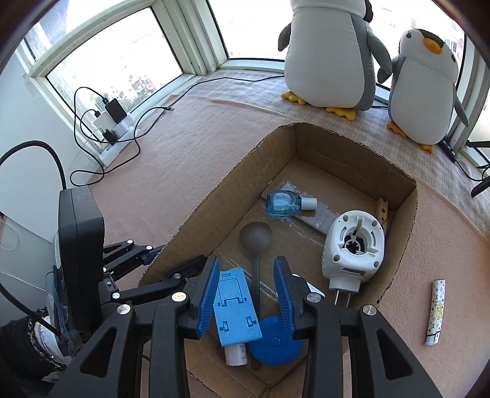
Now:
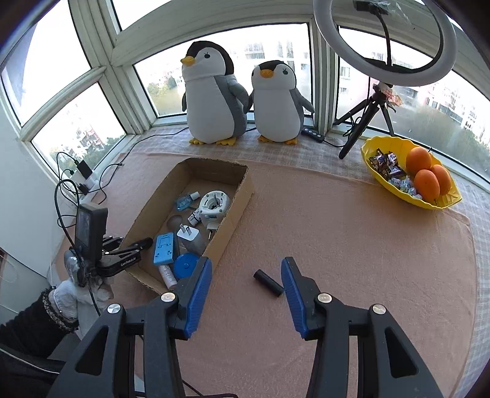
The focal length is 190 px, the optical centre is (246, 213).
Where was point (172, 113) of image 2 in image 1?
[251, 56]
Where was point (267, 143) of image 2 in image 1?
[399, 137]
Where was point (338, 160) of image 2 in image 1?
[471, 198]
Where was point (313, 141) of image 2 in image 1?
[446, 156]
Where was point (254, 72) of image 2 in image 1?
[411, 35]
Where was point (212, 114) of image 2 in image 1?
[334, 65]
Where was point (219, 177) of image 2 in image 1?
[347, 172]
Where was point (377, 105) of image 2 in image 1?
out of view
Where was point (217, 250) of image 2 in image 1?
hidden
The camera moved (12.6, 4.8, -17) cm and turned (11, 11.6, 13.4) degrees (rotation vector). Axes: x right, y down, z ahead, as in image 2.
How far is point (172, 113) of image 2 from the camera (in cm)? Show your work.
In image 1: (251, 56)
Lens distortion: too large to triangulate
Depth by eye: about 66.1 cm
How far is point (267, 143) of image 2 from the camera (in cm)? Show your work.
In image 1: (399, 137)
Lens distortion: too large to triangulate
Depth by eye: about 47.2 cm
